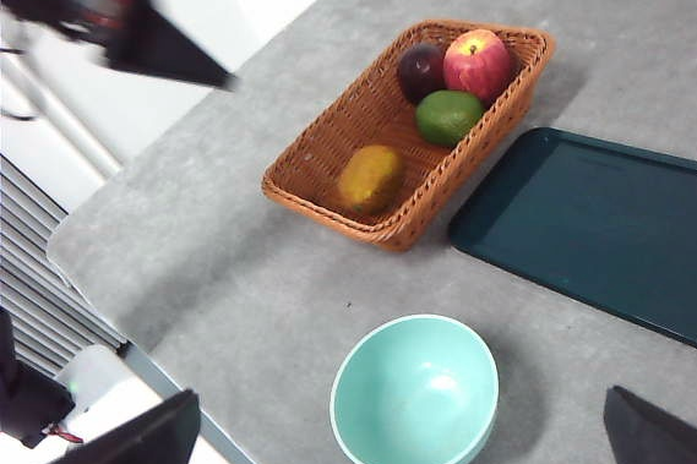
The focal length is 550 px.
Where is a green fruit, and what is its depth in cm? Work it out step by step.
Pixel: (450, 114)
Endpoints: (423, 138), (468, 93)
Span in the image = √((468 - 423)² + (138 - 93)²) = 64 px
Actual span ≈ 6.1 cm
Distance = focal length · actual span / span in the image = 550 · 6.1 / 64 = 52.4 cm
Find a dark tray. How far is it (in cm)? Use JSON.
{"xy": [637, 238], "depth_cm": 45.0}
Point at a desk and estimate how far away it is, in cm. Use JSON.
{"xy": [221, 288], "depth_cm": 58.1}
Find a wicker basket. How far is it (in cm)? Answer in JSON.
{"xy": [321, 164], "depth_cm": 59.7}
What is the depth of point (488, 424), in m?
0.35
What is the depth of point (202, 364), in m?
0.53
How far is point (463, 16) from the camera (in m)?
0.74
